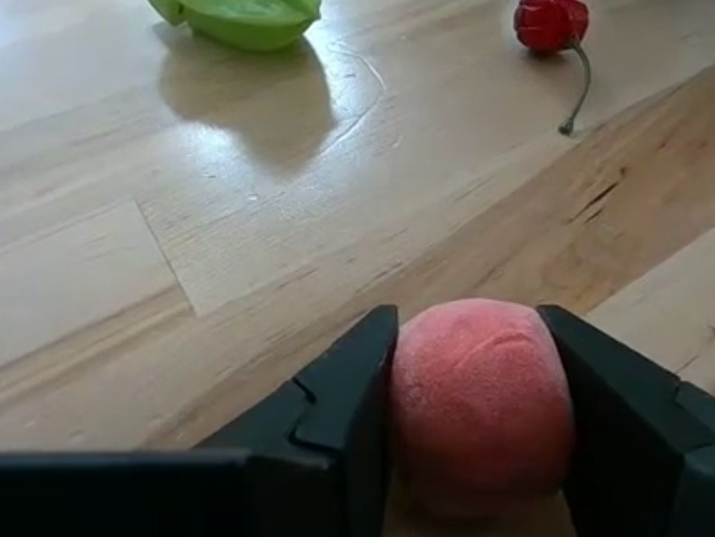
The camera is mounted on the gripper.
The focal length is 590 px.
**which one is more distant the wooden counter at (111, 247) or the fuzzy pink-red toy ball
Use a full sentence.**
Of the pair the wooden counter and the fuzzy pink-red toy ball, the one farther out is the wooden counter.

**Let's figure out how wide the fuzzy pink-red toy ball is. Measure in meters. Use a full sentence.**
To fit around the fuzzy pink-red toy ball, the fingers should spread 0.026 metres.

